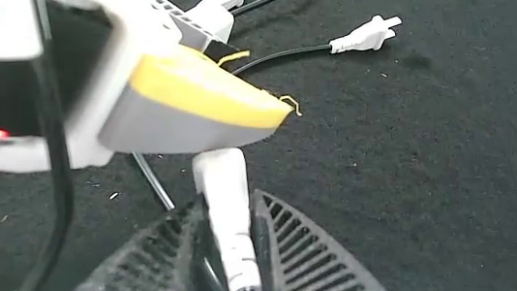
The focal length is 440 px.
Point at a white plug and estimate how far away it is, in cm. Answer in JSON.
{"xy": [369, 37], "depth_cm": 29.9}
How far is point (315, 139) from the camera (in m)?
0.25
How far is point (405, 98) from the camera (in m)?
0.28
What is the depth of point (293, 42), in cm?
29.1
